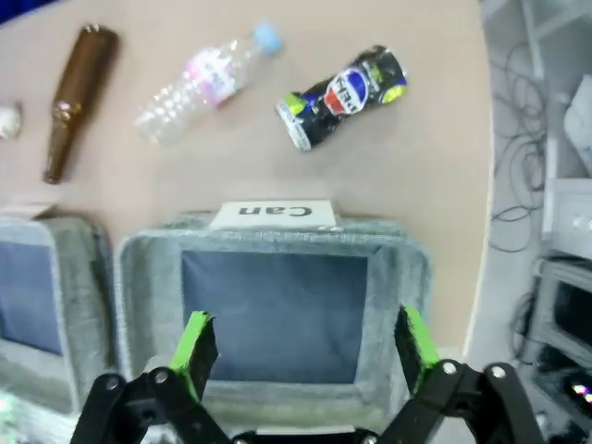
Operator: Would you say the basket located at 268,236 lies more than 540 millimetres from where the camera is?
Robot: Nope.
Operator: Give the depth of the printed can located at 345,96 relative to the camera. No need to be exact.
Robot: The printed can located at 345,96 sits 301 millimetres from the camera.
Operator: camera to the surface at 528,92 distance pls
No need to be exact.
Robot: The surface at 528,92 is at a depth of 1102 millimetres.
